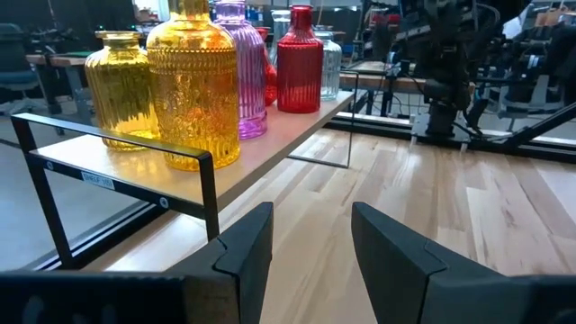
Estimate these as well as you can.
The spot at pixel (177,66) appears at a camera distance of 18.5 cm.
The spot at pixel (406,199) sits 46.5 cm from the camera.
The spot at pixel (106,66) and the spot at pixel (67,33) differ in depth, and the closer of them is the spot at pixel (106,66).
In camera coordinates, the spot at pixel (25,85) has a depth of 345.0 cm.
The distance between the camera and the spot at pixel (334,123) comes out to 78.7 cm.
From the viewpoint of this photo, the spot at pixel (37,202) is 201.1 cm away.
The actual distance between the spot at pixel (37,202) and the spot at pixel (106,66) is close to 243.8 cm.
